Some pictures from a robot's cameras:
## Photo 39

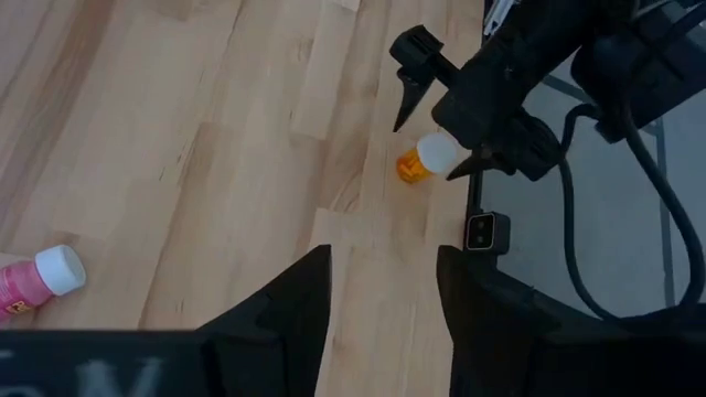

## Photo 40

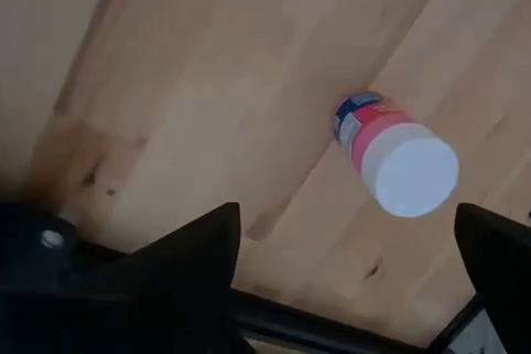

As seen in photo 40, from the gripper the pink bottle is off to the right.
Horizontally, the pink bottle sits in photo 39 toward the left.
